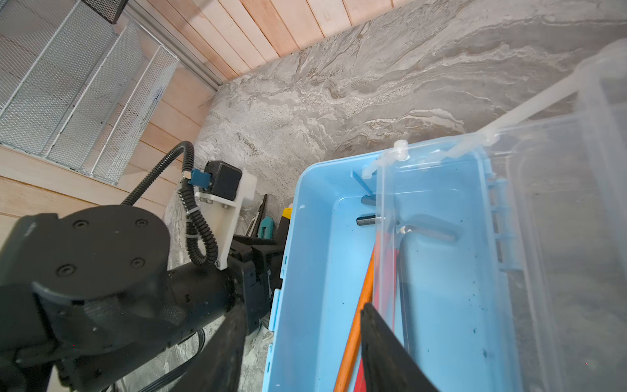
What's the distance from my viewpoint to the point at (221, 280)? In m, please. 0.200 m
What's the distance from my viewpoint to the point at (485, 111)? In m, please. 0.215 m
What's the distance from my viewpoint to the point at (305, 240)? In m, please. 0.228 m
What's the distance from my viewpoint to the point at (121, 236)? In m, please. 0.122 m
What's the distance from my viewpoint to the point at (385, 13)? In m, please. 0.383 m
